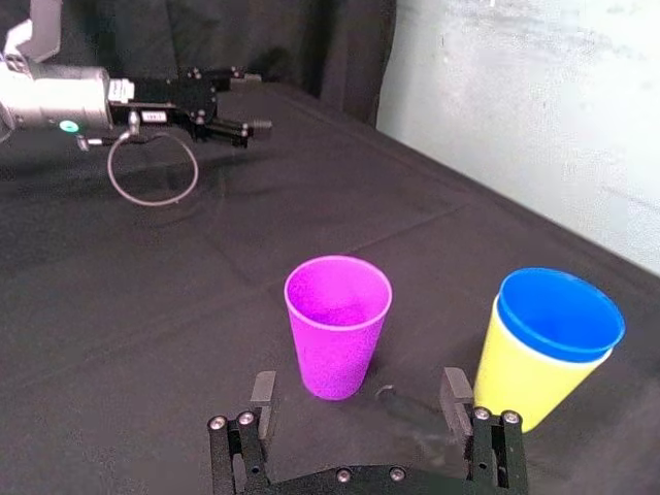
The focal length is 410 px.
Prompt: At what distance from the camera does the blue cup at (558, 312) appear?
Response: The depth is 25.0 cm.

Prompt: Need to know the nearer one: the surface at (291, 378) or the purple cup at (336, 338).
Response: Pretty sure it's the purple cup at (336, 338).

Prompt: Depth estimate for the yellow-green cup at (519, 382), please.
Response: Its depth is about 22.6 cm.

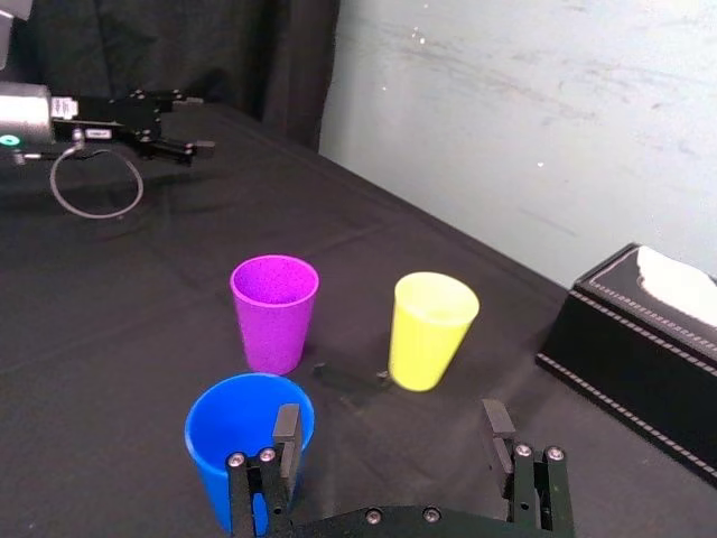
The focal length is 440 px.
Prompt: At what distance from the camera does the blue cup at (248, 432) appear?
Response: The depth is 27.1 cm.

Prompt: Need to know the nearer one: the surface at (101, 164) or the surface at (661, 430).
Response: Pretty sure it's the surface at (661, 430).

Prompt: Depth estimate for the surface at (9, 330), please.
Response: Its depth is about 35.9 cm.

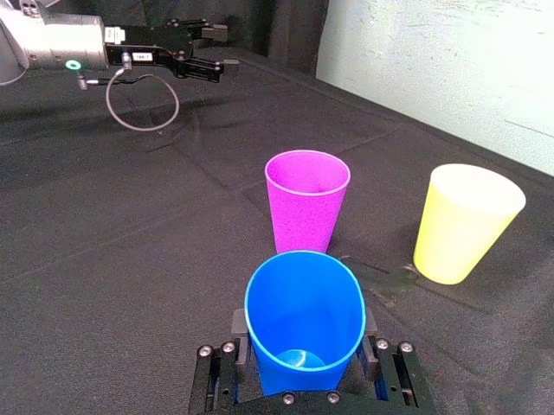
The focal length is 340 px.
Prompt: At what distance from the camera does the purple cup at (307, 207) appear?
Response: The depth is 23.8 cm.

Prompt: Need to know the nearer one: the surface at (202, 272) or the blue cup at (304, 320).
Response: Pretty sure it's the blue cup at (304, 320).

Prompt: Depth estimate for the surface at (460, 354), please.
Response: Its depth is about 23.0 cm.

